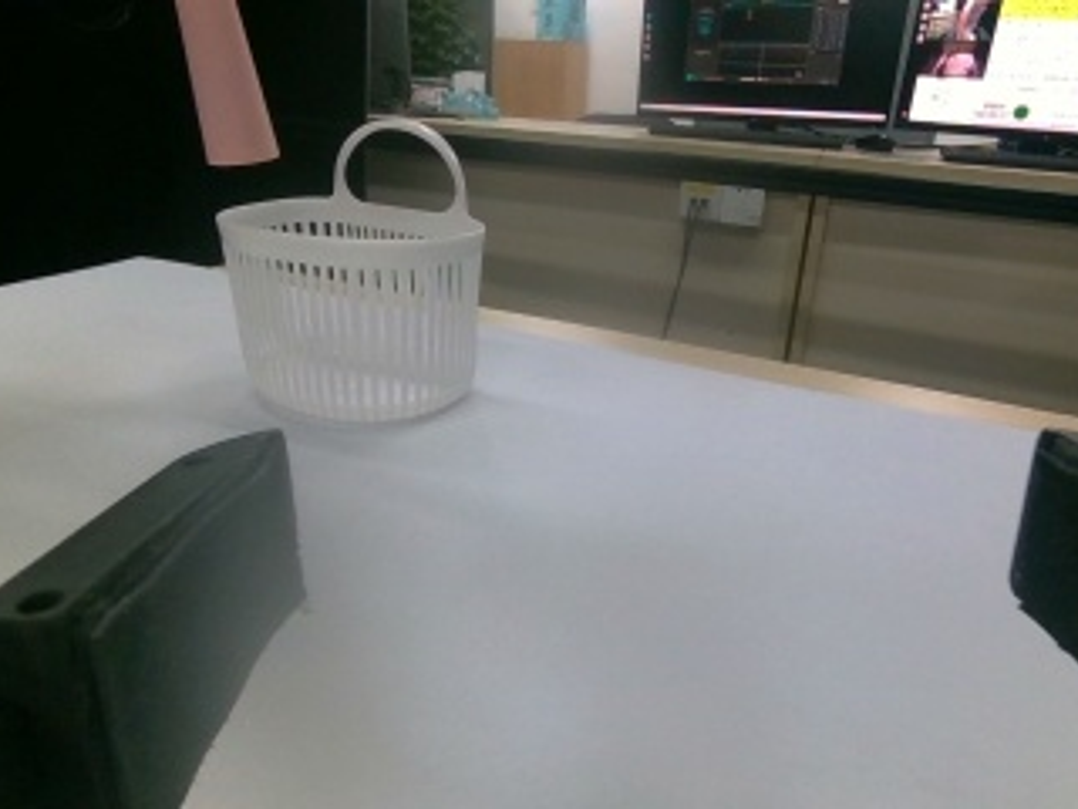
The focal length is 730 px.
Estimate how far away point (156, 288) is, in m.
0.568
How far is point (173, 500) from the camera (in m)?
0.069
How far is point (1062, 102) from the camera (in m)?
1.469
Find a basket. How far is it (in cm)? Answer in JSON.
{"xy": [355, 274], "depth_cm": 33.2}
